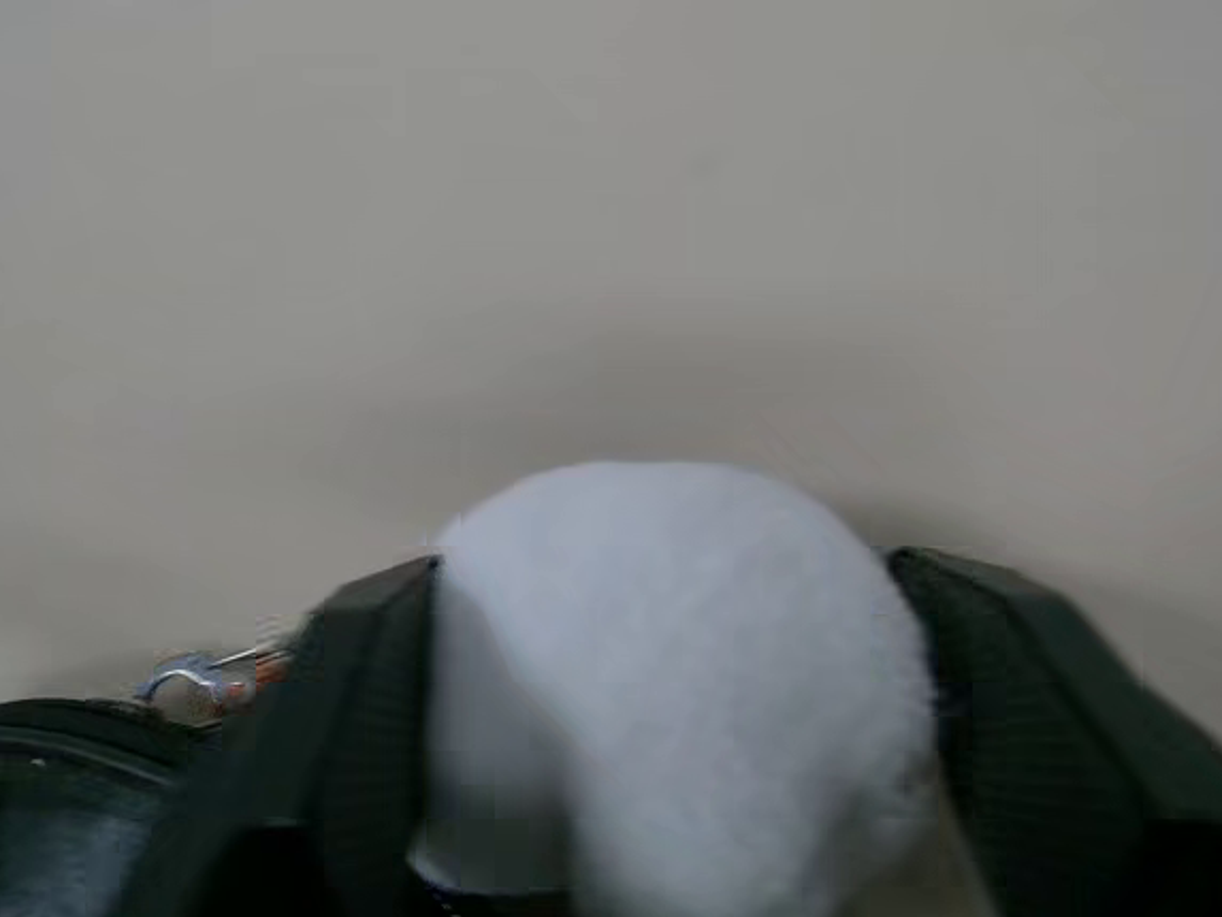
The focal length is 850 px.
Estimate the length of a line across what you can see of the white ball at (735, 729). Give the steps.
Physical size ≈ 4.9 cm
Endpoints: (431, 704), (928, 745)
Size in pixels = √((928 - 431)² + (745 - 704)²) = 499 px
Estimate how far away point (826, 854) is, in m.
0.077
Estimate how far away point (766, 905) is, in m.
0.075
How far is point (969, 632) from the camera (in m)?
0.078
